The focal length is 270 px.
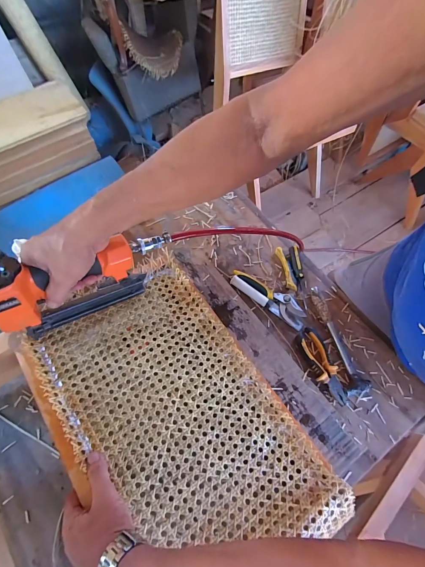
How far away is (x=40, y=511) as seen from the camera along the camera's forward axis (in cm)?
42.9

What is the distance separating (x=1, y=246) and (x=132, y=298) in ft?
5.040

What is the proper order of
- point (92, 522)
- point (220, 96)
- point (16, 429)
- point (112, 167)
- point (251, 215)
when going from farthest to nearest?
point (112, 167)
point (220, 96)
point (251, 215)
point (16, 429)
point (92, 522)

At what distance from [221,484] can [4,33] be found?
2.142m

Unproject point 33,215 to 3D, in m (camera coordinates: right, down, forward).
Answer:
(-1.063, -0.393, 1.657)

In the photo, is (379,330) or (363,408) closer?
(363,408)

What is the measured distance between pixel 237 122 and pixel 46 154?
64.89 inches

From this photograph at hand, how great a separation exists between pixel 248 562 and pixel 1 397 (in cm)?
52.4

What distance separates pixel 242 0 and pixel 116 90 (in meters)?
0.813

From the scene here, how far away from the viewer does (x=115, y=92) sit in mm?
1714

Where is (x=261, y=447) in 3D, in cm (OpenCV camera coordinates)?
(7.4, 25.0, 39.4)

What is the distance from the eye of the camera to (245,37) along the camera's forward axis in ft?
4.590

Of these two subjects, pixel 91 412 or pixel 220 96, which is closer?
pixel 91 412

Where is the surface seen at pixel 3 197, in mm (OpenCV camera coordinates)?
(-1170, -470, 1567)

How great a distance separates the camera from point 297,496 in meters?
0.362

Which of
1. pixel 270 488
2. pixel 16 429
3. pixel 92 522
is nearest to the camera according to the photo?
pixel 92 522

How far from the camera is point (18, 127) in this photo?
146.3 centimetres

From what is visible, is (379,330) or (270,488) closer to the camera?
(270,488)

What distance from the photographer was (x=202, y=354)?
0.460m

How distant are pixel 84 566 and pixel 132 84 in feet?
6.540

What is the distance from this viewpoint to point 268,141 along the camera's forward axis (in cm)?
31.3

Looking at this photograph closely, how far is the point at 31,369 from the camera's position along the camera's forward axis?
15.81 inches

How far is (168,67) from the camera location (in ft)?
5.274
